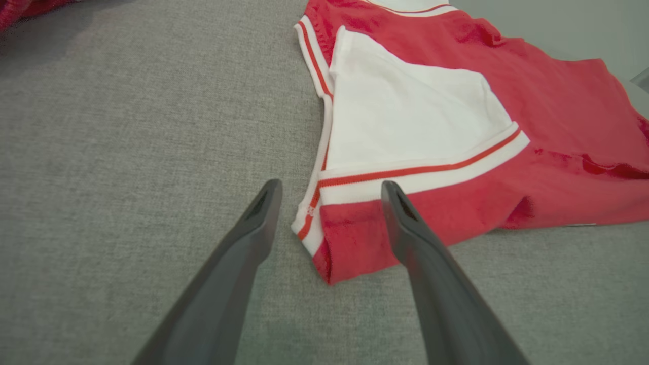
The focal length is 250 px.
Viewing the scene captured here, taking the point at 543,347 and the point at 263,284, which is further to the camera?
the point at 543,347

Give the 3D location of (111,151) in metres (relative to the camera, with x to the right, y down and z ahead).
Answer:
(-0.102, -0.011, 0.117)

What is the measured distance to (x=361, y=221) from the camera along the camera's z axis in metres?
0.121

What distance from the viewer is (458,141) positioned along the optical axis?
0.156 metres

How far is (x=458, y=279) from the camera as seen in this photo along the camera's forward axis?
0.208ft

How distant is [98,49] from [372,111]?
0.168 meters

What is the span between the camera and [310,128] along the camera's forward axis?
0.489 ft

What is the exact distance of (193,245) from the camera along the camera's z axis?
109mm

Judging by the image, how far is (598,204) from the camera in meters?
0.171

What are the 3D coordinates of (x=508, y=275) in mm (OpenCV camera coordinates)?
(108, 59, 141)

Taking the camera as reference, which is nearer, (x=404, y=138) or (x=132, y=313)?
(x=132, y=313)

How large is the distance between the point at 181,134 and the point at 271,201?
2.90 inches

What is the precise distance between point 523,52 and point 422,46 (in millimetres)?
146

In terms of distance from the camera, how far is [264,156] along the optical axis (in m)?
0.134

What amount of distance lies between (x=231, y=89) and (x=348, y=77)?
0.242 ft

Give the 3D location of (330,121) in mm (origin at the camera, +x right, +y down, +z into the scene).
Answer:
(4, -31, 142)

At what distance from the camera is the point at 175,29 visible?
16.3cm

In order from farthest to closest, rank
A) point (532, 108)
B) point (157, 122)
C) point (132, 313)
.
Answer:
point (532, 108) > point (157, 122) > point (132, 313)

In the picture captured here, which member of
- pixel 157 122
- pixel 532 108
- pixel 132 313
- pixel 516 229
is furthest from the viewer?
pixel 532 108

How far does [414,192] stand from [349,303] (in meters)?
0.064

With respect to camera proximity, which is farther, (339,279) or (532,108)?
(532,108)

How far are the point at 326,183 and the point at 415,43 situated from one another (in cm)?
16.9

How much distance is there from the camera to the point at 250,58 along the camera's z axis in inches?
6.48
